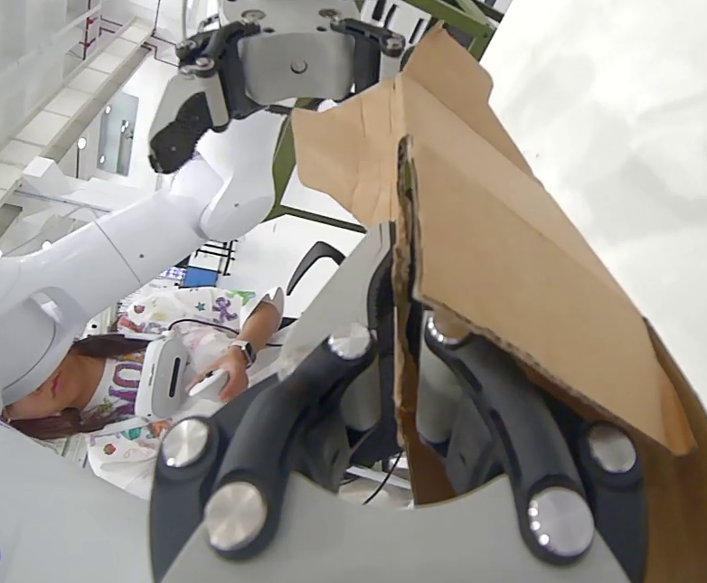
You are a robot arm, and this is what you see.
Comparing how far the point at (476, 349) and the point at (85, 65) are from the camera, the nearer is the point at (476, 349).
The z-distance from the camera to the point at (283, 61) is 20.7 centimeters.
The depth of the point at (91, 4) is 577.8 centimeters.
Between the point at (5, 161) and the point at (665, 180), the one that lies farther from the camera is the point at (5, 161).
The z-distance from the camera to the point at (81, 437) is 93.0 centimeters.
